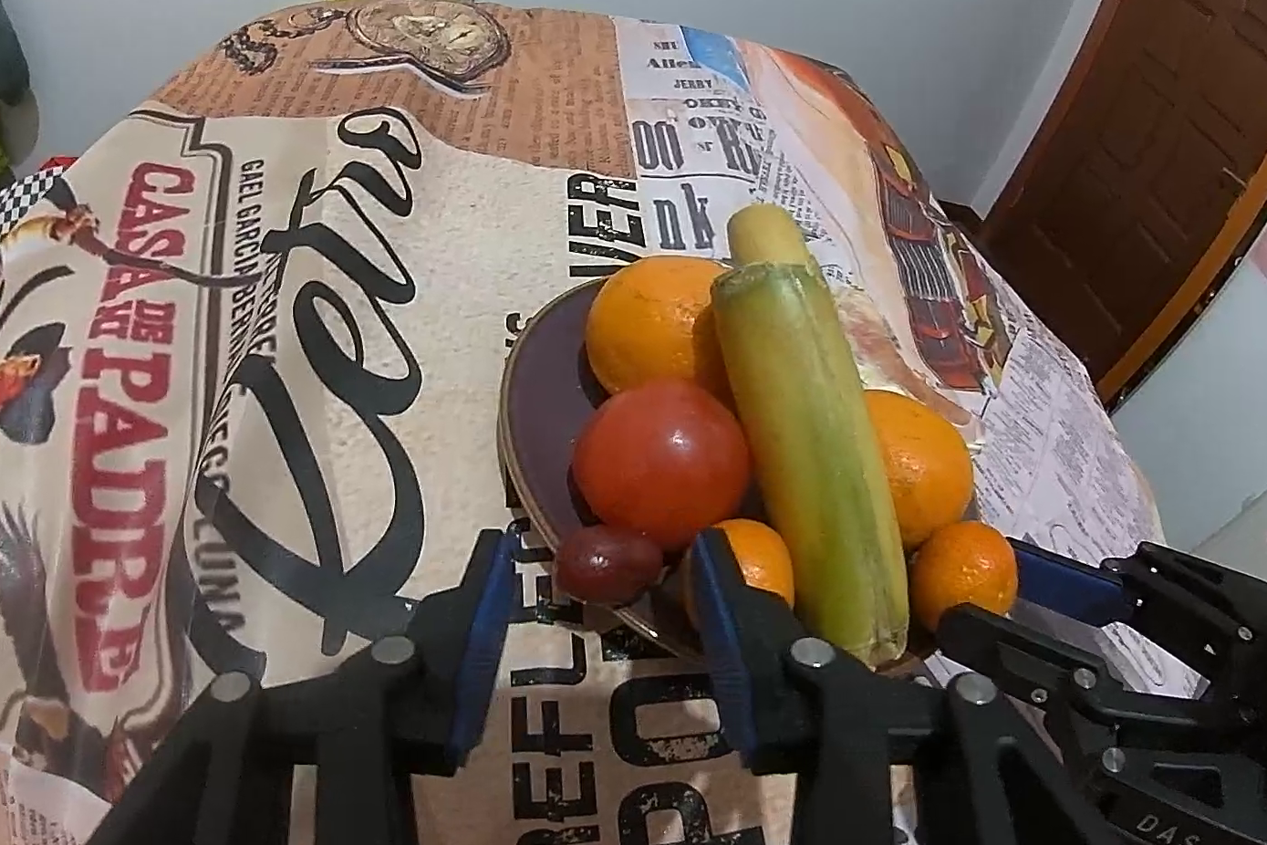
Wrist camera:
From the camera's view, does putting your hand on the left side of the dark red plum and pushing move the dark red plum toward the mandarin @ [961, 577]?
Answer: Yes.
Picture this frame reflected across its vertical center line. On which side of the dark red plum, left or right, does the mandarin @ [961, 577] land?
Answer: Left.
